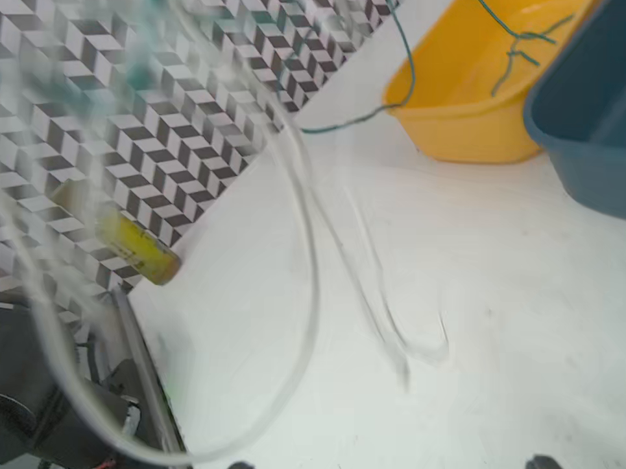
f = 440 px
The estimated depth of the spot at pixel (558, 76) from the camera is 27.3cm.
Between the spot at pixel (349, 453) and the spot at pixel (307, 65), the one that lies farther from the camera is the spot at pixel (307, 65).
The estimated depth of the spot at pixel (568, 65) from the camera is 27.6cm.
